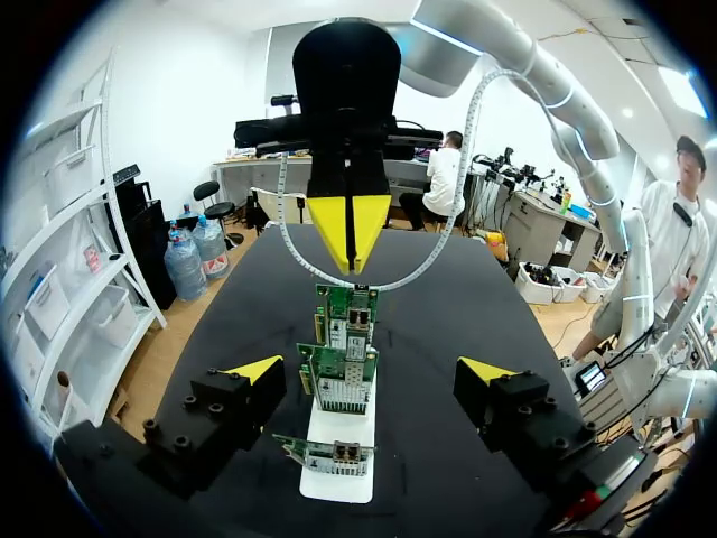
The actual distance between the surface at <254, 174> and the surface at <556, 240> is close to 11.8 ft.
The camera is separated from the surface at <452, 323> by 1.3 ft.
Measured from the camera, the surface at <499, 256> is 5.3 ft away.
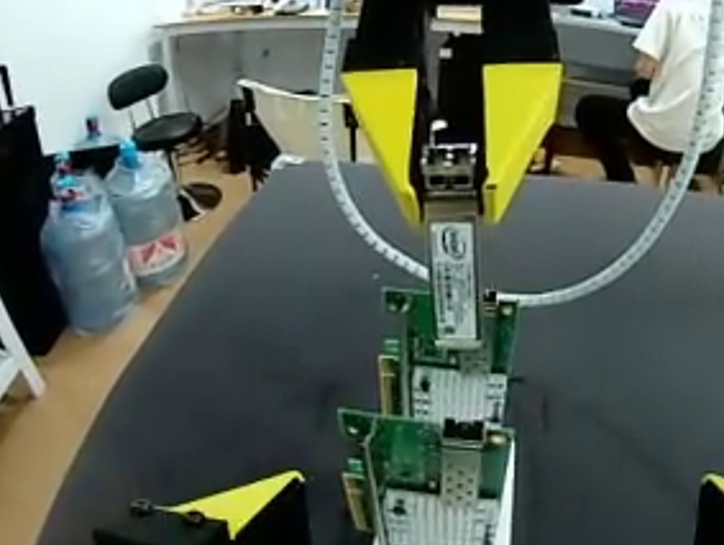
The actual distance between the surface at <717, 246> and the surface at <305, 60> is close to 9.5 ft.
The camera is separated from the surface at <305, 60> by 9.9 ft.
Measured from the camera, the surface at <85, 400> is 4.7 ft away.
